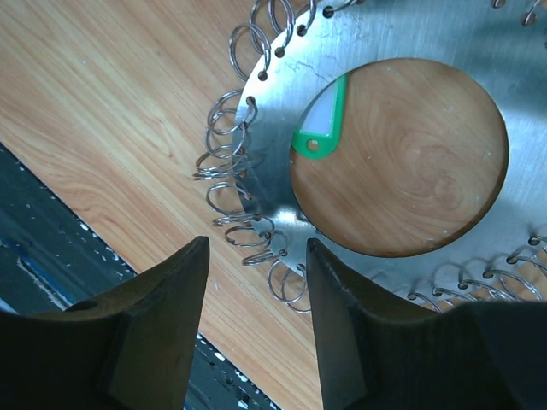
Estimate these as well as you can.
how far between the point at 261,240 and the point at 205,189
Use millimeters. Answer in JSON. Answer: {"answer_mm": 39}
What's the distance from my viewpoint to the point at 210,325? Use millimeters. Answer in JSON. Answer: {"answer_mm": 208}
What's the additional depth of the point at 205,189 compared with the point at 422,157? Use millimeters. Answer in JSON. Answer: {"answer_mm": 35}
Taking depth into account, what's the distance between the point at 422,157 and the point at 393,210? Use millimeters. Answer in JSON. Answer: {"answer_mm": 26}
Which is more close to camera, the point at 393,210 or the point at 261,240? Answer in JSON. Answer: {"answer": "point at 393,210"}
